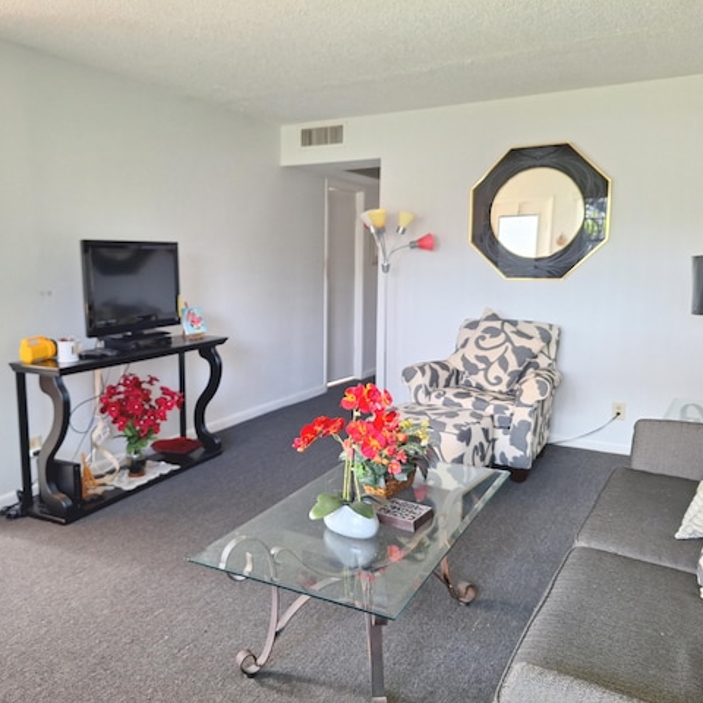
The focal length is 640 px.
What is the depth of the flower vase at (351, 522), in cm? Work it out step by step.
Endpoints: (323, 517), (377, 532)
True size ≈ 17.1 cm
Size in the image = √((377 − 323)² + (532 − 517)²) = 56 px
Depth = focal length × true size / size in the image = 640 × 17.1 / 56 = 195.4 cm
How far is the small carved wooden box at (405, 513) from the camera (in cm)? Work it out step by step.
Endpoints: (377, 504), (433, 516)
True size ≈ 18.5 cm
Size in the image = √((433 − 377)² + (516 − 504)²) = 57 px
Depth = focal length × true size / size in the image = 640 × 18.5 / 57 = 207.7 cm
